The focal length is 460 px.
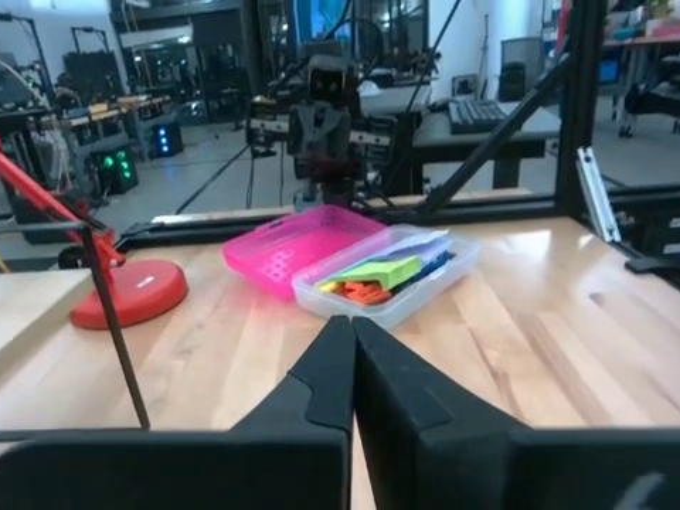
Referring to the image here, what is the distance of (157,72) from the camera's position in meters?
4.772

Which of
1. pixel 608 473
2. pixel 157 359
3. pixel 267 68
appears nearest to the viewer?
pixel 608 473

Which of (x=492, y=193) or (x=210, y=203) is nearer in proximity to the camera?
(x=492, y=193)

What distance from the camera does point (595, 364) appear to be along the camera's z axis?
400mm

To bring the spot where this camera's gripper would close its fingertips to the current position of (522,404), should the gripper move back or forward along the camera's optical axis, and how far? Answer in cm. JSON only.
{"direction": "forward", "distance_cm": 25.2}

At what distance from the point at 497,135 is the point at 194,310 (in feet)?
1.674

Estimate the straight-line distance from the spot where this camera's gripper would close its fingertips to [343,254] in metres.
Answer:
0.462

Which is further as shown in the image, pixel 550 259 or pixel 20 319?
pixel 550 259

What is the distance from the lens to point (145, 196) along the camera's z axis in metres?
4.226

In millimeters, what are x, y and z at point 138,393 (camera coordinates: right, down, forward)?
(-155, 106, 340)

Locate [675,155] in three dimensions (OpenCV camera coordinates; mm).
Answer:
(2624, -785, 3748)

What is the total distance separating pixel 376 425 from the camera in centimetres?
8.1

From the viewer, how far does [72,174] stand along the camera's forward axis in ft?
14.130

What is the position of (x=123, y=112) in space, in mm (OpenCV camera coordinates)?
(-2268, -1497, 4671)

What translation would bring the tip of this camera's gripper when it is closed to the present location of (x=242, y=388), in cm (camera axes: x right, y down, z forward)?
(-9.0, 9.9, 29.2)

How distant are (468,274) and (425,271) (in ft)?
0.217

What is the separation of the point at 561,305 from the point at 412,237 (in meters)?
0.200

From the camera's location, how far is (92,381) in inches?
16.74

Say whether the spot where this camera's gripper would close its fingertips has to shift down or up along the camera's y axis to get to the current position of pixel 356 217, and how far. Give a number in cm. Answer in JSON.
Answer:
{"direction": "up", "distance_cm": 7.7}

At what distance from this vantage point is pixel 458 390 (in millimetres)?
71

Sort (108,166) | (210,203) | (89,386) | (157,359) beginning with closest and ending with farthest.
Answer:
1. (89,386)
2. (157,359)
3. (210,203)
4. (108,166)

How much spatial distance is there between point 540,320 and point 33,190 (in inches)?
23.30

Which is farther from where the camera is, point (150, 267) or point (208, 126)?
point (208, 126)

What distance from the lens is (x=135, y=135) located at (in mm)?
4851

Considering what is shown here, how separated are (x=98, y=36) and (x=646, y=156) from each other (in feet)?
17.124

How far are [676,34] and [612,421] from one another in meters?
5.233

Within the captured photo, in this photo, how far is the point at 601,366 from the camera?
0.398 meters
